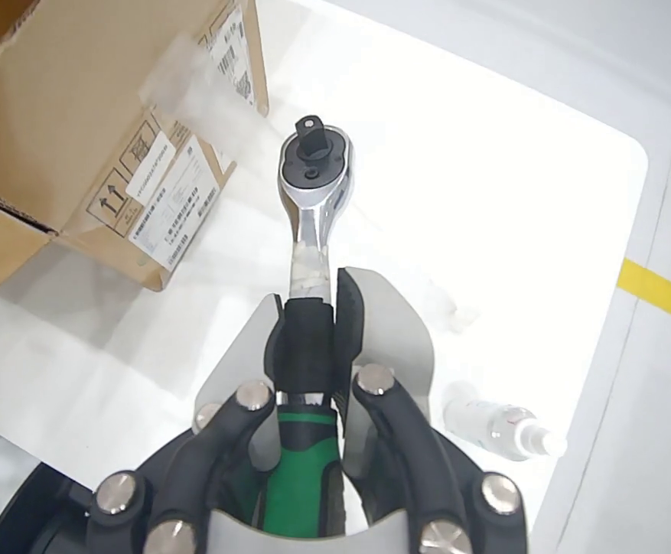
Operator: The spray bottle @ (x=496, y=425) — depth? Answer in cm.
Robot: 26.7
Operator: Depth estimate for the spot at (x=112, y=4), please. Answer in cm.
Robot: 14.7
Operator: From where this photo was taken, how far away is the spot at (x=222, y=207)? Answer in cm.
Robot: 39.1
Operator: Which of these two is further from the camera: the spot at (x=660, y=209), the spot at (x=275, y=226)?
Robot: spot at (x=660, y=209)
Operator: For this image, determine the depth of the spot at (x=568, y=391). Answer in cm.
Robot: 37.0
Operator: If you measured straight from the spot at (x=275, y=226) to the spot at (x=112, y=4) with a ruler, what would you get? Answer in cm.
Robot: 25.3
